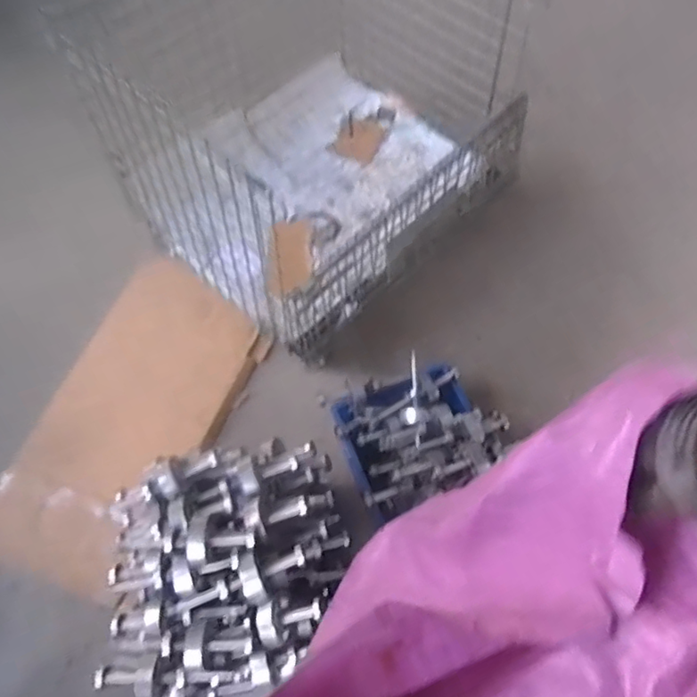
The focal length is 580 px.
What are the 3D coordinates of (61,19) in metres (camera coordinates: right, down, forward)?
(-0.509, -0.588, 1.097)

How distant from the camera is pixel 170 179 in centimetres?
120.7

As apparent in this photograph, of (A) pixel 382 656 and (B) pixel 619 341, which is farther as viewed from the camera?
(B) pixel 619 341

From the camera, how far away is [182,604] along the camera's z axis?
910 mm

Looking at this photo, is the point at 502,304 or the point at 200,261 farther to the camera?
the point at 502,304

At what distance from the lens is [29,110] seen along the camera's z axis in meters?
2.23

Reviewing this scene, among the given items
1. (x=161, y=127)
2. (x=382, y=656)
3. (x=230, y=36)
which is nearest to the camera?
(x=382, y=656)

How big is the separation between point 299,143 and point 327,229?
33.2 centimetres

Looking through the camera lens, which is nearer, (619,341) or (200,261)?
(200,261)

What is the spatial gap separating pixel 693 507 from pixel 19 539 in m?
1.39

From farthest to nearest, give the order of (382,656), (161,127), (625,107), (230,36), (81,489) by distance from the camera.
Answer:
(625,107) → (230,36) → (81,489) → (161,127) → (382,656)

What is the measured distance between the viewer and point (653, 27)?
1996 millimetres

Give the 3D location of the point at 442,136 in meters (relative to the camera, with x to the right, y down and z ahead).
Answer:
(0.273, -0.600, 1.641)

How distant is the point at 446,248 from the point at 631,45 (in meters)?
1.25

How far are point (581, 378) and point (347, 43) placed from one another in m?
1.16

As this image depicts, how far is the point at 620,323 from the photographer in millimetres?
1593

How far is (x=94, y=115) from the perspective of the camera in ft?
4.17

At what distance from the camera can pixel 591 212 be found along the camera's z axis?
2.13 meters

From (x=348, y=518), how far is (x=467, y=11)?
1208 mm

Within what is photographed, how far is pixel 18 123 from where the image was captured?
7.301ft

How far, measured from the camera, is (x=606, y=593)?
0.43 metres

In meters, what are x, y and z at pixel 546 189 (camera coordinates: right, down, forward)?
(0.759, -0.602, 2.152)

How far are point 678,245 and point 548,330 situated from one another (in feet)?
2.66
